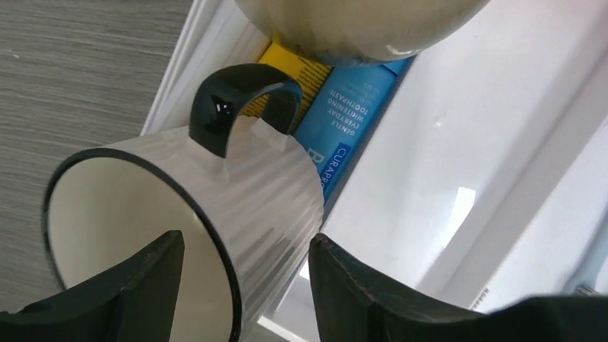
gripper lateral delta to the white tray at 504,101:
Right by 0.133 m.
lateral gap to the glazed beige mug at 215,179:
Left by 0.008 m.
end effector to the white tray at 504,101 axial:
0.074 m.
